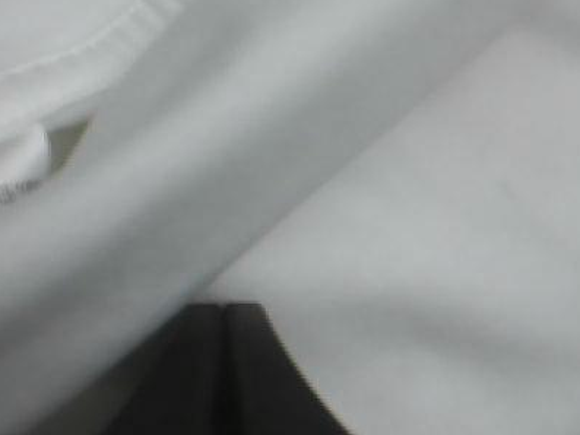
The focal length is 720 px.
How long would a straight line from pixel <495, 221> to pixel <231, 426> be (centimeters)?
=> 7.7
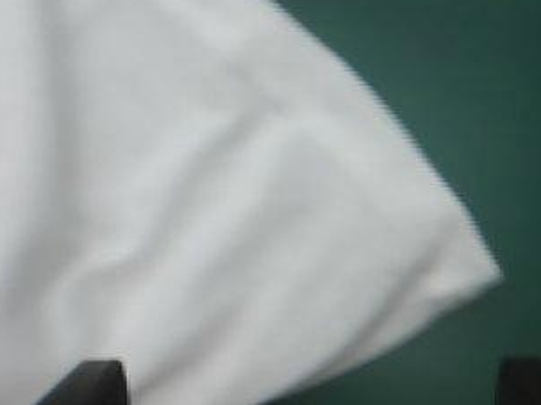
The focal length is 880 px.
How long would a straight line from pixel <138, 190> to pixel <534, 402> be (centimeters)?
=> 19.1
